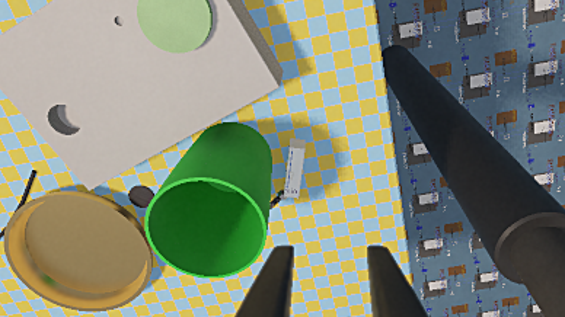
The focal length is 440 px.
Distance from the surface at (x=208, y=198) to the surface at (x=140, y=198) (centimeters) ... 8
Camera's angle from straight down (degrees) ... 26
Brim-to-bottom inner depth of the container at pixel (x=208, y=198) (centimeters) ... 11
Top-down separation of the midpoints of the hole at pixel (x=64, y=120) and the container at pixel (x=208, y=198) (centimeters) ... 13
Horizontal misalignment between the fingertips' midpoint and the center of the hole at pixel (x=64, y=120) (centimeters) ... 21
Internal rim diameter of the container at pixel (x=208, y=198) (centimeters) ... 8
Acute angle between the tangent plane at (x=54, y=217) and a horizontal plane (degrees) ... 0
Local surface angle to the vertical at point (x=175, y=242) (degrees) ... 1
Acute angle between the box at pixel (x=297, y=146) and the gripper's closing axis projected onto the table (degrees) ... 81
